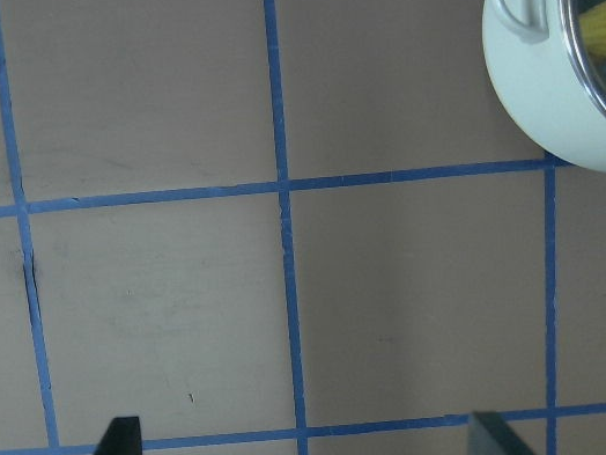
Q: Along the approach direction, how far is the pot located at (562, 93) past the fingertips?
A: 8.6 inches
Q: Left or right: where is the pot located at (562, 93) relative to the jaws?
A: right
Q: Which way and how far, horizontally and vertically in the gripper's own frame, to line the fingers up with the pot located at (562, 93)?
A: right: 7.7 inches, then up: 5.2 inches
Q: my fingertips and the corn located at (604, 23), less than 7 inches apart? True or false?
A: false
